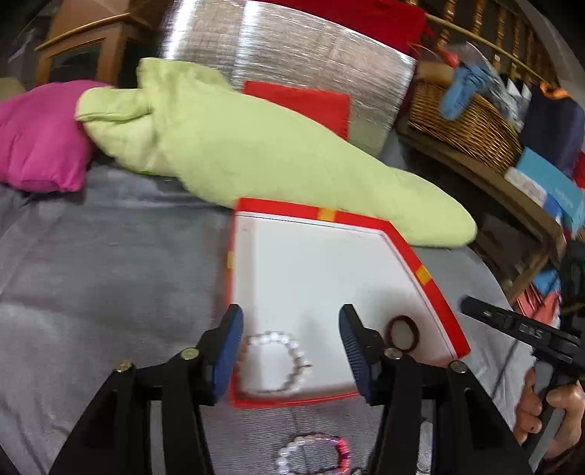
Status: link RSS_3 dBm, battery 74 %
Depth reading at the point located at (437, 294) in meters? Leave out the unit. 0.259
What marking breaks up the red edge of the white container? The red edge has small orange-yellow patches on it.
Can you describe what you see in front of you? I see a bed with a grey sheet, a rolled light green blanket and a magenta pillow, along with a red-edged white open container holding bead bracelets and a dark ring, with black gripper fingers in front and a person's hand holding a black device on the right.
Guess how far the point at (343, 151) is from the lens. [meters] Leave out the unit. 0.352
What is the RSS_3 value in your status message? The status gives the link as RSS_3 dBm.
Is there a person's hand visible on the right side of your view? Yes, there is.
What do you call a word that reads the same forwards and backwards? A palindrome
